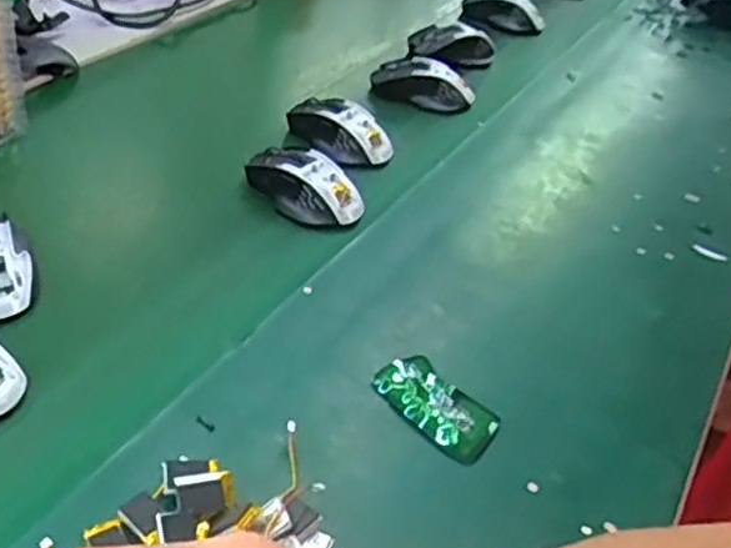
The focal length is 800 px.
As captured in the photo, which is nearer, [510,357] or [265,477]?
[265,477]

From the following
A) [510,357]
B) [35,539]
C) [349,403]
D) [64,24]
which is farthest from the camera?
[64,24]

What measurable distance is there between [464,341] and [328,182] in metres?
0.20

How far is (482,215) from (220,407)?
34.7 centimetres

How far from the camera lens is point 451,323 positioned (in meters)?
0.62

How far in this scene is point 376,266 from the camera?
64.8cm

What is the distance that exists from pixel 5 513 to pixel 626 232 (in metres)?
0.58

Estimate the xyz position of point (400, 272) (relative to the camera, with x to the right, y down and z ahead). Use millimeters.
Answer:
(27, -1, 651)

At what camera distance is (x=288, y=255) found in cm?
68.3

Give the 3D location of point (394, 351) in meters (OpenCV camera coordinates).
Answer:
(0.020, 0.057, 0.590)

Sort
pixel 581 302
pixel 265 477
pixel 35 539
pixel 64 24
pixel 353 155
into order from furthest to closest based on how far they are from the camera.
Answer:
pixel 64 24 → pixel 353 155 → pixel 581 302 → pixel 265 477 → pixel 35 539

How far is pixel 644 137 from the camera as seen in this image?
37.35 inches

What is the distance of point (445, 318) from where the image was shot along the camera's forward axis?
623mm

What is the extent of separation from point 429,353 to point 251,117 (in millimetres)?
822

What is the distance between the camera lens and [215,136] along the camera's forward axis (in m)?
1.28

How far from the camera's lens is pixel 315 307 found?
60.7 centimetres

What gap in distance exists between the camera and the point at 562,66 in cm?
104.0

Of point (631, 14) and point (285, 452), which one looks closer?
point (285, 452)

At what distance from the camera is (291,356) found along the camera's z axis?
56.8cm

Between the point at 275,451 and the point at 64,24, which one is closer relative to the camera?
the point at 275,451

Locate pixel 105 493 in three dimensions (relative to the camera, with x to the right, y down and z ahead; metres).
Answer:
(-0.149, 0.127, 0.445)

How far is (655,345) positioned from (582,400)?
0.10m

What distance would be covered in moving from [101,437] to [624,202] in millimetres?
560
